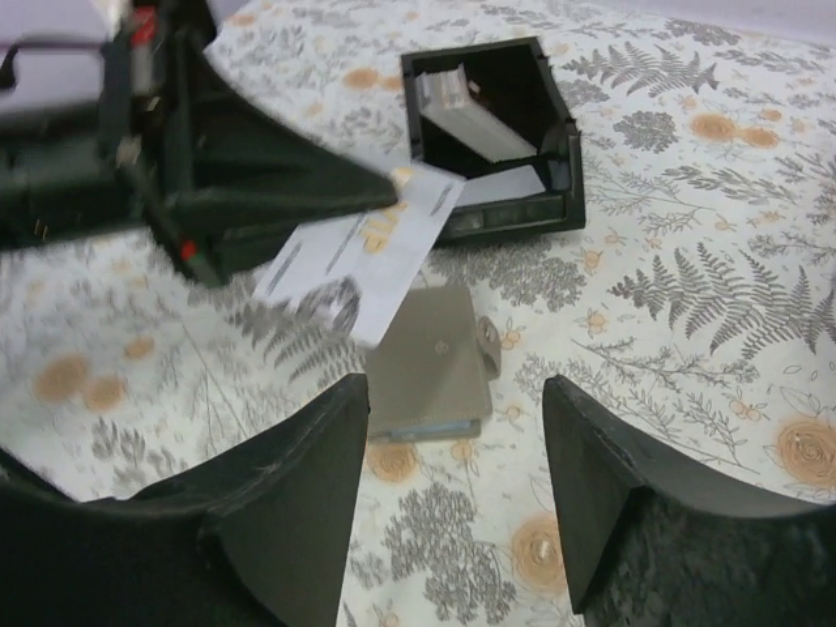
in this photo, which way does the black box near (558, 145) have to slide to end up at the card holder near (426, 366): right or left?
left
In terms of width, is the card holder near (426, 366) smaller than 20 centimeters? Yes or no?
yes
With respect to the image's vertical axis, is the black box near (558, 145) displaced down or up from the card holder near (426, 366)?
up
